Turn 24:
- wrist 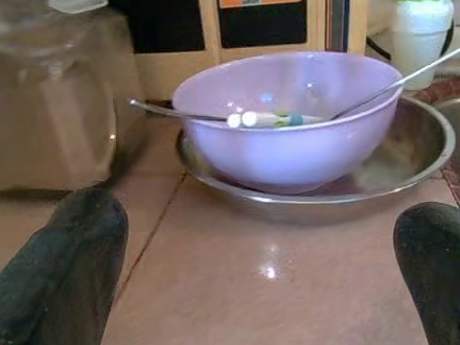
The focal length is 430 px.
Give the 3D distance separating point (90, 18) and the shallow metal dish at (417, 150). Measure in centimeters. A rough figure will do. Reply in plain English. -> The vector from point (90, 18) to the shallow metal dish at (417, 150) has a length of 23 cm.
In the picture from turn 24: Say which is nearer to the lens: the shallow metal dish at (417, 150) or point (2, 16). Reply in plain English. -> Of the two, the shallow metal dish at (417, 150) and point (2, 16), the one nearest the camera is point (2, 16).
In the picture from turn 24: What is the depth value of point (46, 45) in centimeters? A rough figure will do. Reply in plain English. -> The photo places point (46, 45) at a depth of 25 cm.
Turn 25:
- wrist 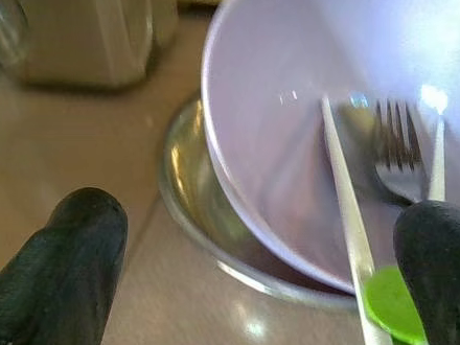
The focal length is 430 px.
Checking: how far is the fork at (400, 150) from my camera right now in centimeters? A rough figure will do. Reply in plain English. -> The fork at (400, 150) lies at roughly 20 cm from the camera.
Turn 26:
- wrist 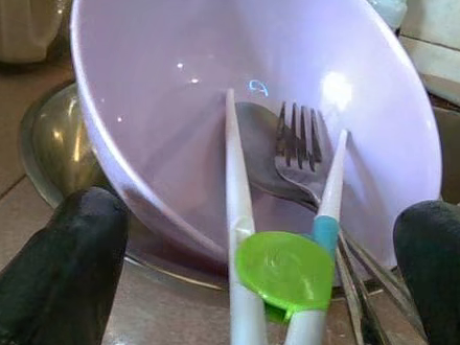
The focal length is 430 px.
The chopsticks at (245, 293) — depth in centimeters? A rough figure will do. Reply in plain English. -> From the lens, the chopsticks at (245, 293) are about 9 cm away.
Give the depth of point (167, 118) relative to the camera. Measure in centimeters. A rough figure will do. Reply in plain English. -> In this image, the depth of point (167, 118) is roughly 18 cm.
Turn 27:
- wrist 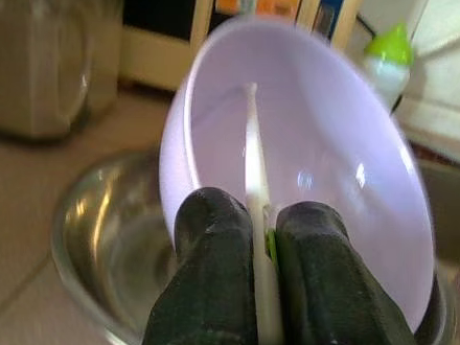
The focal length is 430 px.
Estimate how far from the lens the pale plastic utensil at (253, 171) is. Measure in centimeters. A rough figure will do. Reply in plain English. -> Relative to the camera, the pale plastic utensil at (253, 171) sits at a depth of 14 cm.
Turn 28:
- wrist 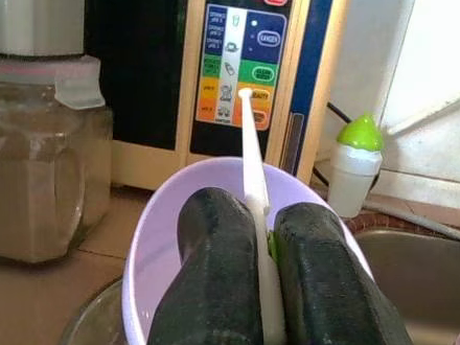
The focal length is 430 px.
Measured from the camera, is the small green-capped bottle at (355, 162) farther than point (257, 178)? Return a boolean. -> true
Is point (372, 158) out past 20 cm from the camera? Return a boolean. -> true
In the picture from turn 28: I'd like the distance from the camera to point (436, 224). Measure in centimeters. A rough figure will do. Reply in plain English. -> Point (436, 224) lies at roughly 48 cm from the camera.
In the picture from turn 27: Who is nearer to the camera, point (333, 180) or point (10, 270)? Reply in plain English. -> Measured from the camera, the closer of point (333, 180) and point (10, 270) is point (10, 270).
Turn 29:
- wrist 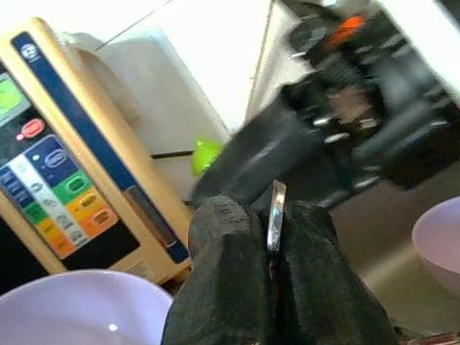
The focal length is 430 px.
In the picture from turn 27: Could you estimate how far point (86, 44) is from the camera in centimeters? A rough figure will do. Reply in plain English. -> The camera is separated from point (86, 44) by 28 cm.
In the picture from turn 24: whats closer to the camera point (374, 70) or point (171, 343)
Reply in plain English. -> Comparing how far point (374, 70) and point (171, 343) are from the camera, the nearer is point (171, 343).
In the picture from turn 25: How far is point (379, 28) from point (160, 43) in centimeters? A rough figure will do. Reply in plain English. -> Measured in 3D, the distance from point (379, 28) to point (160, 43) is 16 cm.
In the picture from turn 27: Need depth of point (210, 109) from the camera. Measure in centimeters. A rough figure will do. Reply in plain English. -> Along the camera's viewing axis, point (210, 109) is 20 cm out.
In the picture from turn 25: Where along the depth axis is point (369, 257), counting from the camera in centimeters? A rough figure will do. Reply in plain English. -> Point (369, 257) is at a depth of 14 cm.
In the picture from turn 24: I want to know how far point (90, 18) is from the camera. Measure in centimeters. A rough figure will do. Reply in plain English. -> Looking through the camera, point (90, 18) is about 26 cm away.
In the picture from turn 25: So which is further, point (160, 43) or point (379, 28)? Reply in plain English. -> Comparing how far point (160, 43) and point (379, 28) are from the camera, the farther is point (160, 43).
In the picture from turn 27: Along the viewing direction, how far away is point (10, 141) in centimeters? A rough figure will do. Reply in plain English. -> The photo places point (10, 141) at a depth of 28 cm.
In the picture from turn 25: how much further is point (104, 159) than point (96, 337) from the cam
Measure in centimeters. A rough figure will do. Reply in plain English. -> Subtracting the depth of point (96, 337) from that of point (104, 159) gives 18 cm.
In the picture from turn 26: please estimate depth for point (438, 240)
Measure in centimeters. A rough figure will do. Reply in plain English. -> From the look of it, point (438, 240) is 8 cm from the camera.
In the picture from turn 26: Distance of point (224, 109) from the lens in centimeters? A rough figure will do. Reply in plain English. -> The photo places point (224, 109) at a depth of 20 cm.
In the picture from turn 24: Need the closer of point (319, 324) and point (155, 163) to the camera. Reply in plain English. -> In the comparison between point (319, 324) and point (155, 163), the closer to the camera is point (319, 324).
